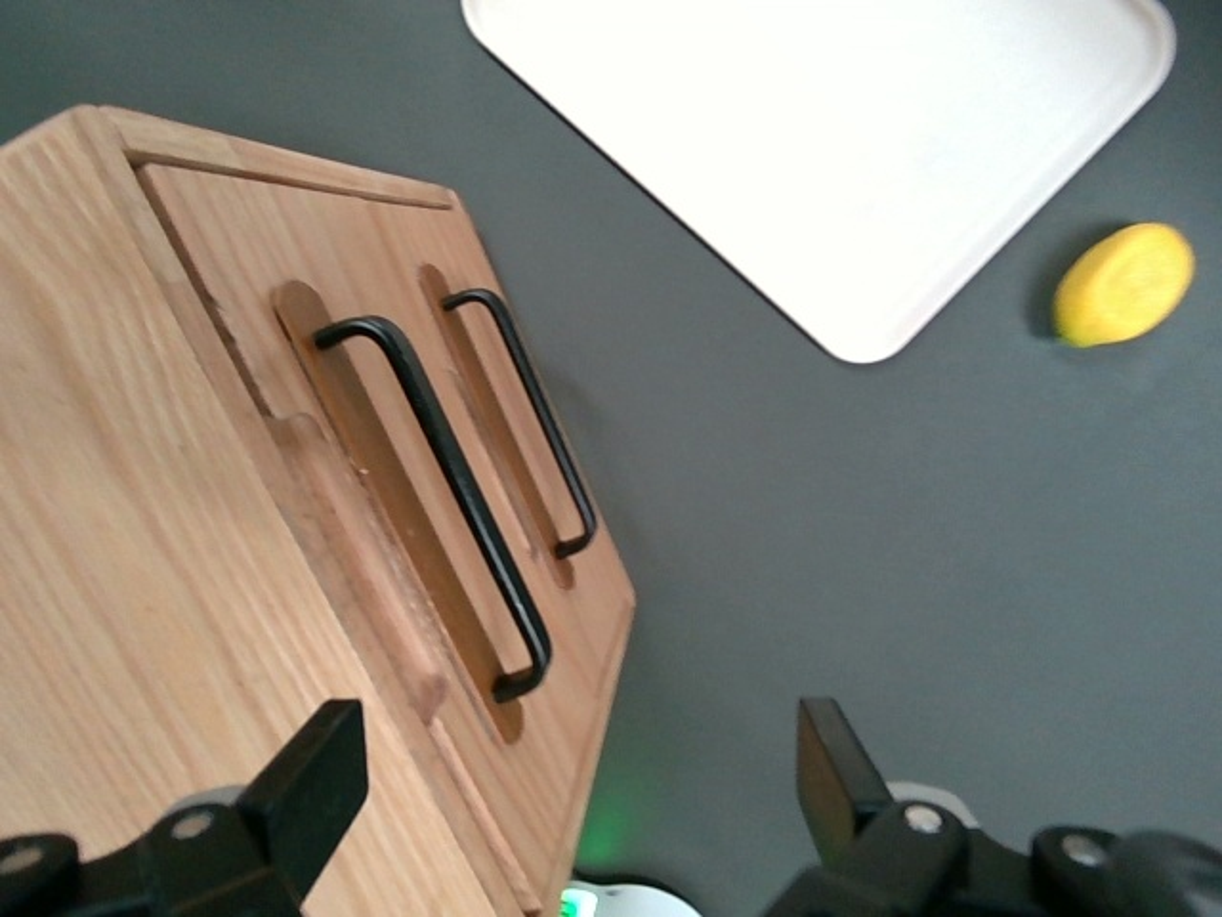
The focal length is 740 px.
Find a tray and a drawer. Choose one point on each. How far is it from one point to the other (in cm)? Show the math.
Tray: at (854, 151), depth ≈ 47.6 cm
Drawer: at (287, 262), depth ≈ 28.1 cm
Gap in the image plane ≈ 30.7 cm
Depth gap = 47.6 − 28.1 = 19.5 cm
Straight-line distance = √(gap in the image plane² + depth gap²) = √(30.7² + 19.5²) = 36.4 cm
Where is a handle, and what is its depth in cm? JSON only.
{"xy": [379, 329], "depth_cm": 26.9}
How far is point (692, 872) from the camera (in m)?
0.672
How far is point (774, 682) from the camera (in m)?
0.602
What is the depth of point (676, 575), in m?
0.587
